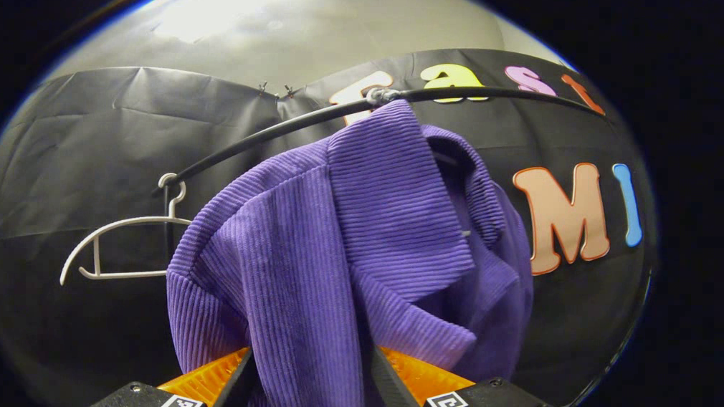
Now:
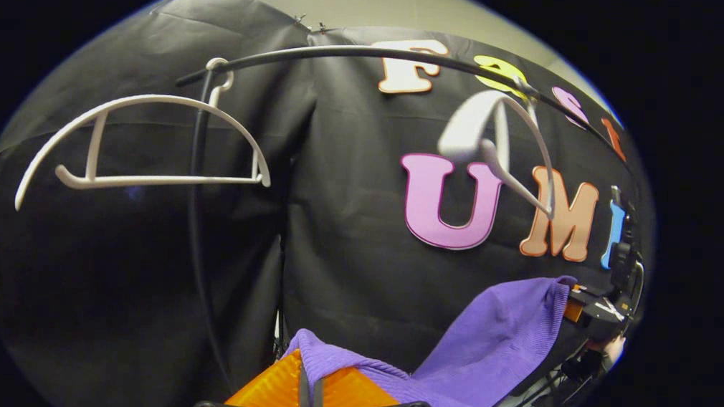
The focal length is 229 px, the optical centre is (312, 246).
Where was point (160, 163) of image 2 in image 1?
[157, 252]
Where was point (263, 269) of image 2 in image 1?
hidden
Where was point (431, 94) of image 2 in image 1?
hidden
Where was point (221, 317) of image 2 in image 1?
hidden
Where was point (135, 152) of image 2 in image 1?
[135, 245]
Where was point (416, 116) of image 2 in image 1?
hidden
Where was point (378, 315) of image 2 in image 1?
hidden
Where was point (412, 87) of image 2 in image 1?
hidden
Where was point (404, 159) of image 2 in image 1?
hidden
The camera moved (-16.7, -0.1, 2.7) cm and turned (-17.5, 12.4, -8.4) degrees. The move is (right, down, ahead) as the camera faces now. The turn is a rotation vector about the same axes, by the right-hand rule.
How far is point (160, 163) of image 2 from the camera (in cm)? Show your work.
Match in image 1: (157, 252)
Lens distortion: too large to triangulate
Depth ~ 29.1 cm
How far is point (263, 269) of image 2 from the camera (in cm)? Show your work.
Match in image 1: hidden, so can't triangulate
Depth ~ 69.1 cm
